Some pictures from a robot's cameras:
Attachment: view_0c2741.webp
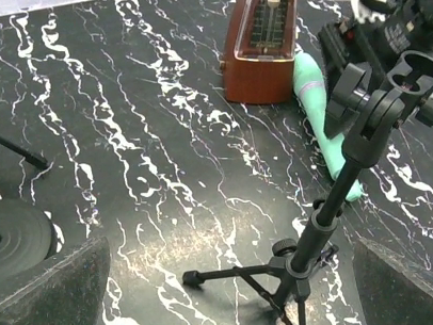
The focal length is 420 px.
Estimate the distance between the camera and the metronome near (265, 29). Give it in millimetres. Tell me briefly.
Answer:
Looks like 524 millimetres.
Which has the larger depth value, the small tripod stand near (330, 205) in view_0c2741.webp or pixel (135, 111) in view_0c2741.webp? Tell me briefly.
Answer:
pixel (135, 111) in view_0c2741.webp
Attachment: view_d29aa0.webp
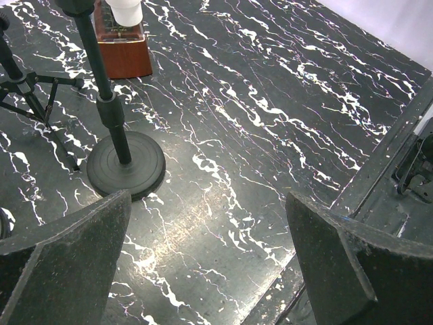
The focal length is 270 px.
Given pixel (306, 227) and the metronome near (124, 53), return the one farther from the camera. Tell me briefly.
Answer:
It's the metronome near (124, 53).
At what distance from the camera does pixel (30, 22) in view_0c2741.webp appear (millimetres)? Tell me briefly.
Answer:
662 millimetres, roughly.
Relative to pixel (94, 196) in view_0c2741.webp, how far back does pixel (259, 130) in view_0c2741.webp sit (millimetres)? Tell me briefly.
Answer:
Around 84 millimetres, I think.
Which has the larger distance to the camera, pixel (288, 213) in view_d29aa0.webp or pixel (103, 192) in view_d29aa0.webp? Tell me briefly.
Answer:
Pixel (103, 192) in view_d29aa0.webp is the more distant one.
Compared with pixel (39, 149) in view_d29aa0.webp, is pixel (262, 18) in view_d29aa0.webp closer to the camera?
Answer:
No
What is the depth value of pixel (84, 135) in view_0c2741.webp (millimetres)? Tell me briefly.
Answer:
Its depth is about 526 millimetres.
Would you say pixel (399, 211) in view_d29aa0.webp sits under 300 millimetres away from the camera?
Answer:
No
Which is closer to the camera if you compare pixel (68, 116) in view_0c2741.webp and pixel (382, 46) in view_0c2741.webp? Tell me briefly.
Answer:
It's pixel (382, 46) in view_0c2741.webp.
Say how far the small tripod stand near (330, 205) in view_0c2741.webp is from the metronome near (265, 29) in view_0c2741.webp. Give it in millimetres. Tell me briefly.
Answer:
Straight line: 327 millimetres.
